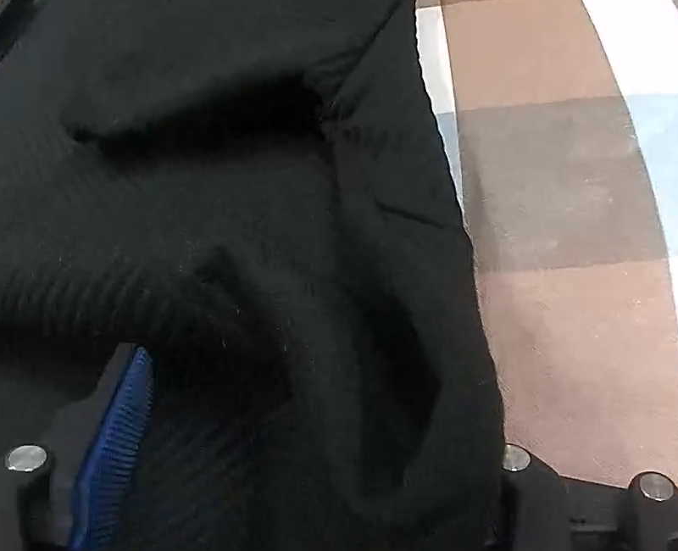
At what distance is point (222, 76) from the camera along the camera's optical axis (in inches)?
8.10

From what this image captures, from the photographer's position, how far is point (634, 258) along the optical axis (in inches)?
5.72

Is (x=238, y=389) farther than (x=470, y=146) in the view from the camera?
No

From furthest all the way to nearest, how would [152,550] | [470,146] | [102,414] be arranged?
[470,146]
[152,550]
[102,414]

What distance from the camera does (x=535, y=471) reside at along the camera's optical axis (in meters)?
0.08

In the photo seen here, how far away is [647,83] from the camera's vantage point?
16.8cm

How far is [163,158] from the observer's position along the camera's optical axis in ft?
0.70

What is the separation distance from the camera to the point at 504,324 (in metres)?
0.15

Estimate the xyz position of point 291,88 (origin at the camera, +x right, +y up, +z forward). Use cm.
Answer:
(-1.8, 7.5, 19.9)

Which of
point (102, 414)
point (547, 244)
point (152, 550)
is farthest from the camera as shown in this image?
point (547, 244)

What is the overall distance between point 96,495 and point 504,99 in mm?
184

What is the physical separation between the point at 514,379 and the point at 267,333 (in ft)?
0.24

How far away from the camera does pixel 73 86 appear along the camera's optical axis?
0.25m

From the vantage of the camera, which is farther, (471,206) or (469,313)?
(471,206)

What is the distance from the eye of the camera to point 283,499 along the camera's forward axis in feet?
0.45

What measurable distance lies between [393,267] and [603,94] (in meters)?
0.11

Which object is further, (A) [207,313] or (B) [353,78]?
(B) [353,78]

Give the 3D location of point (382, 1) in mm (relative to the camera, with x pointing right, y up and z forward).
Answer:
(23, 124, 214)

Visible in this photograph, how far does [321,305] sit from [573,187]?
0.304 ft

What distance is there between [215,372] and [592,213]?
13.0 centimetres

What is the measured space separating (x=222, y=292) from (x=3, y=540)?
10.7 centimetres

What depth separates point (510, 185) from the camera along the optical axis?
0.557 feet

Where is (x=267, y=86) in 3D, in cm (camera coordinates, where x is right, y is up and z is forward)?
(-2.8, 7.6, 19.9)
